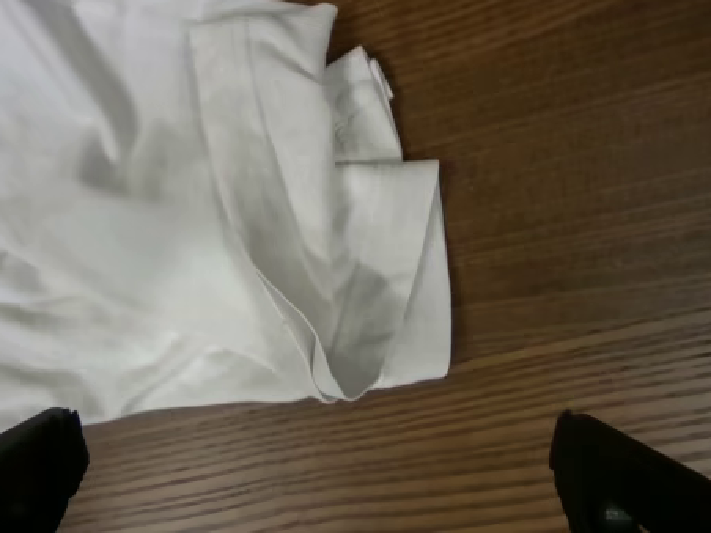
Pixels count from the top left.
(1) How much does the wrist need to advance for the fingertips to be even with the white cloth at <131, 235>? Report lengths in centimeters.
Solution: Roughly 14.6cm.
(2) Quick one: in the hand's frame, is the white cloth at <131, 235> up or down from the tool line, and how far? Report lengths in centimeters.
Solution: Down by 2.2cm.
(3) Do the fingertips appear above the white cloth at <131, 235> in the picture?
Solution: No.
